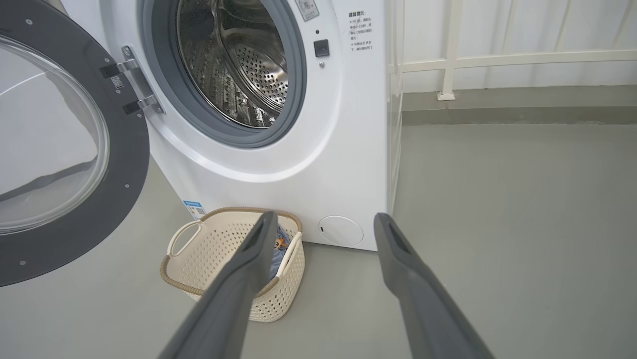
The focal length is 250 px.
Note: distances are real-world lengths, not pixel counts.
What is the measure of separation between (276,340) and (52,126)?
1.748ft

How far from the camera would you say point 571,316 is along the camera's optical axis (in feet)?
1.292

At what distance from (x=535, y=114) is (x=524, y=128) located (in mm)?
73

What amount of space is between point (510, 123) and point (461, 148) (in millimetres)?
291

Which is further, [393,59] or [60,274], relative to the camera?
[60,274]

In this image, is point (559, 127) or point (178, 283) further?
point (559, 127)

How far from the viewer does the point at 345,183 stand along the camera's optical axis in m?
0.462

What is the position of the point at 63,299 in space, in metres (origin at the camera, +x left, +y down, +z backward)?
(0.692, 0.331, -0.639)

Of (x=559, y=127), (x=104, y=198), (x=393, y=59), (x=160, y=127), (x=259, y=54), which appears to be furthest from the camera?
(x=559, y=127)

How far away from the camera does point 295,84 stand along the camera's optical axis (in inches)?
15.44

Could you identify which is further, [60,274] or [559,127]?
[559,127]

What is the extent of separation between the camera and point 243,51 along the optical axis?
686 millimetres

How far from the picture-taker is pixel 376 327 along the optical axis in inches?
17.65

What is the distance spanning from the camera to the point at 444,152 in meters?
0.871

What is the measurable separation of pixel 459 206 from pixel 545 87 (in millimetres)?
826

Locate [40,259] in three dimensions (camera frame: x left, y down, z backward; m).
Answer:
(0.446, 0.130, -0.375)

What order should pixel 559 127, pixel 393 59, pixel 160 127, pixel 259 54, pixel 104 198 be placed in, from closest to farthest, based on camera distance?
1. pixel 393 59
2. pixel 104 198
3. pixel 160 127
4. pixel 259 54
5. pixel 559 127

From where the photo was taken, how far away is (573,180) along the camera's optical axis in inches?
25.42

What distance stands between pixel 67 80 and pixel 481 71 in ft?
4.364

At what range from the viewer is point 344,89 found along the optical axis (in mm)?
358

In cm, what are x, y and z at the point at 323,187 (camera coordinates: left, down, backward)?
(-1.4, 1.7, -48.7)

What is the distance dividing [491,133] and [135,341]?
124.8 centimetres

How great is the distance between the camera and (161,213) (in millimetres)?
889
